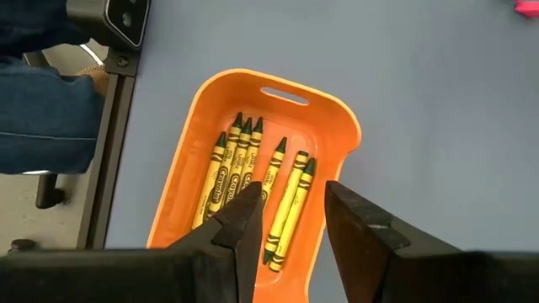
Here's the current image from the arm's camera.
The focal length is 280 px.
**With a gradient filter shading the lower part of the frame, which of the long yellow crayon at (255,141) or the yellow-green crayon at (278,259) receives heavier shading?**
The yellow-green crayon.

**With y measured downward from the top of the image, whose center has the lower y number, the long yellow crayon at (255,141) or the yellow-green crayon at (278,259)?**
The long yellow crayon.

